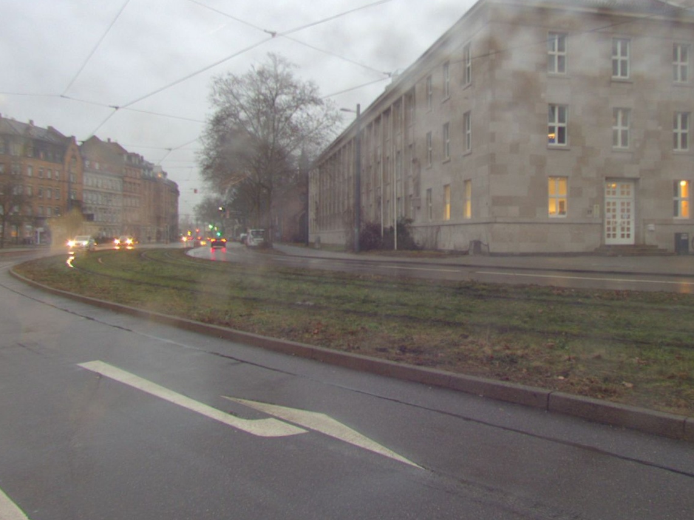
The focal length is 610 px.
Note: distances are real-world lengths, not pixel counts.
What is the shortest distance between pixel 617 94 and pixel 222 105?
3314 centimetres

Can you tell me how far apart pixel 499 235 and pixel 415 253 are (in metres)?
6.15

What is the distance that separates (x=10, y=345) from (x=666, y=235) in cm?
3037

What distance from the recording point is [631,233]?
30.3 metres

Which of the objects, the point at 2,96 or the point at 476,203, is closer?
the point at 2,96

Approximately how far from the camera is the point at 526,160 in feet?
94.5

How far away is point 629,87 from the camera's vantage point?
29736mm

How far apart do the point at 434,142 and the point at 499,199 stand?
29.8 ft

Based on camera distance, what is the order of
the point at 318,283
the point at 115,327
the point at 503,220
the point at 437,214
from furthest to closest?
the point at 437,214, the point at 503,220, the point at 318,283, the point at 115,327

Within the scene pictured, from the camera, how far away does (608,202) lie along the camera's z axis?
98.7 ft

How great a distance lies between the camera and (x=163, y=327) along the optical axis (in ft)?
32.4

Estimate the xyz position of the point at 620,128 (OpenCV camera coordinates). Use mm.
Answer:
(14037, -6495, 29898)

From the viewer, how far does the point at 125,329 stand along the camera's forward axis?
954 centimetres

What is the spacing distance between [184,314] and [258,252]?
4446 centimetres

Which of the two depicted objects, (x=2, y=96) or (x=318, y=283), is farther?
(x=2, y=96)

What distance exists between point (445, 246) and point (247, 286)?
19980 mm

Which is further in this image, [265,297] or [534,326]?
[265,297]

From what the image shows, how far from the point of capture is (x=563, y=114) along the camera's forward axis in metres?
29.7

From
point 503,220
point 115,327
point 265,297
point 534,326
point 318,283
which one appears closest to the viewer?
point 534,326

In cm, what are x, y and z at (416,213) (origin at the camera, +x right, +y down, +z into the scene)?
(473, -309, 4058)

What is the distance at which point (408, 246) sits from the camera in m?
36.0

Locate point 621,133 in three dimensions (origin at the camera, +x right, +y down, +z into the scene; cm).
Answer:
(1408, -629, 2993)

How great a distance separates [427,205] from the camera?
126 ft
